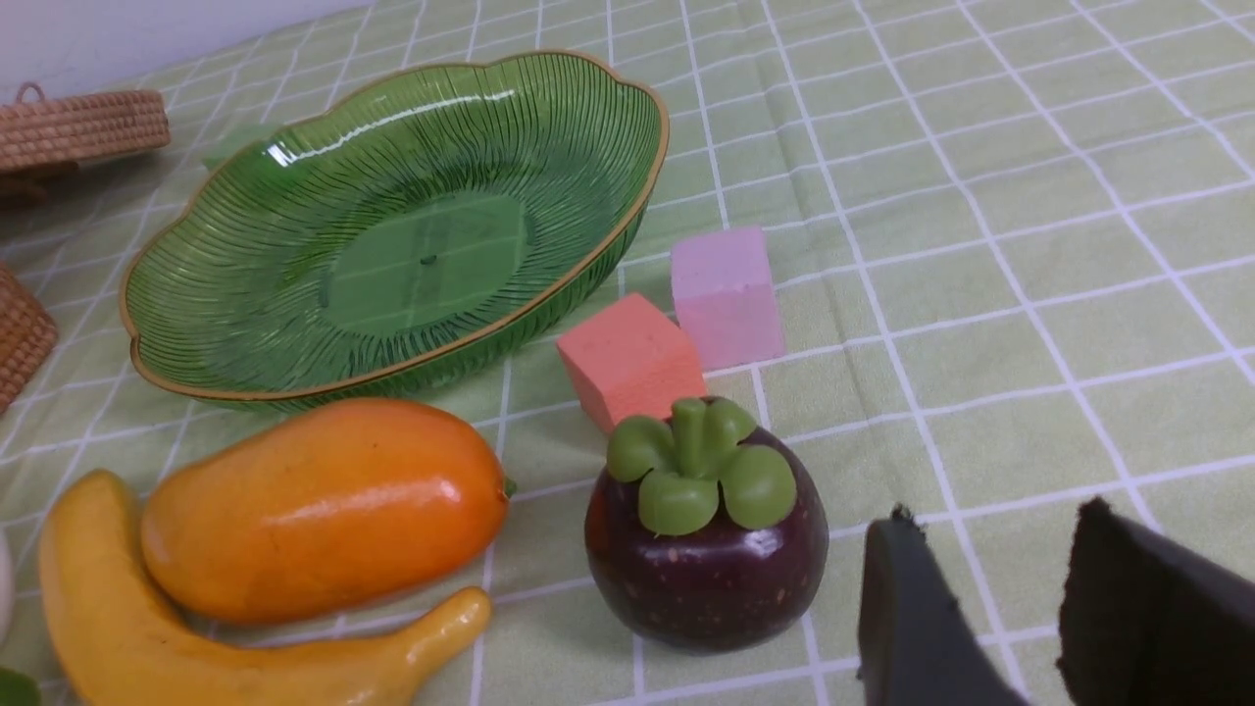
The real-world width of the pink cube @ (721, 268) is close to 34mm.
From one end to the other, the pink cube @ (721, 268) is roughly 49mm.
Measured point to point, the pink cube @ (721, 268) and the basket @ (27, 327) are 369mm apart.
The mangosteen is approximately 61mm in width.
